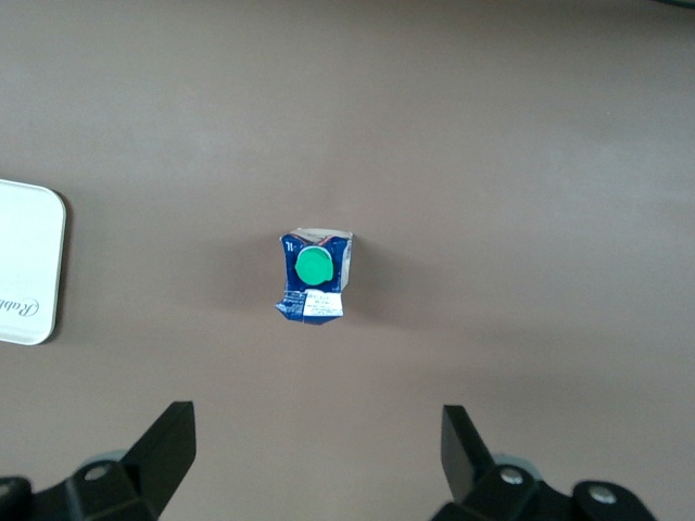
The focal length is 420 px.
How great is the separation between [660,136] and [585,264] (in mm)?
190

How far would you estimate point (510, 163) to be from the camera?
551mm

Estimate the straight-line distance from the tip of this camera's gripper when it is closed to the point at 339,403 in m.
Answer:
0.451

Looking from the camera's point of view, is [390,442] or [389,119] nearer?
[389,119]

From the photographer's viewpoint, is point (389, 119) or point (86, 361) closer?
point (389, 119)

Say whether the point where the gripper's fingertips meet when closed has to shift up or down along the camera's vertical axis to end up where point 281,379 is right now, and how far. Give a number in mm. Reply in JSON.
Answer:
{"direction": "down", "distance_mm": 105}

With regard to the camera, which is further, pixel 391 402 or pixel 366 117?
pixel 391 402

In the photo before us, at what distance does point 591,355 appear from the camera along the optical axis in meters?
0.579

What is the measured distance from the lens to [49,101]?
0.551 m

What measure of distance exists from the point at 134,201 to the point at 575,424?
68.7cm

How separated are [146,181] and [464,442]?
561mm

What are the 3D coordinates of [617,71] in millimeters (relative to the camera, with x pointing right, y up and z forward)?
(344, 246, 536)

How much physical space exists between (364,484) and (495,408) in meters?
0.219

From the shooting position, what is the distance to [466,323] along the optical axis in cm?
57.7

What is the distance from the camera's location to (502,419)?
591mm

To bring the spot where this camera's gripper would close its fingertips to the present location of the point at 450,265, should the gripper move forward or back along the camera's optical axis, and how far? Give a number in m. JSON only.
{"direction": "forward", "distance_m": 0.404}

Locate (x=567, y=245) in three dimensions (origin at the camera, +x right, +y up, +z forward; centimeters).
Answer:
(29.2, 2.2, 56.2)

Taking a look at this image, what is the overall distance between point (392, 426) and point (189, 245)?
0.379 meters

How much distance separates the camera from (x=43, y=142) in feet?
1.829

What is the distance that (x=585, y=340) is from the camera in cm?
57.7

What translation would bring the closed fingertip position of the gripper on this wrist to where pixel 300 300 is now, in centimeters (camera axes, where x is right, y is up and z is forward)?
(-3.4, 2.6, 21.5)

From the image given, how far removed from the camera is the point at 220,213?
1.853 ft

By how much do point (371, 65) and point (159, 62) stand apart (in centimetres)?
27.7

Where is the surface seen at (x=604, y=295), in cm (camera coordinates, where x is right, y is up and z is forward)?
(34.7, -4.6, 56.9)

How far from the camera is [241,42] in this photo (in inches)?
21.22
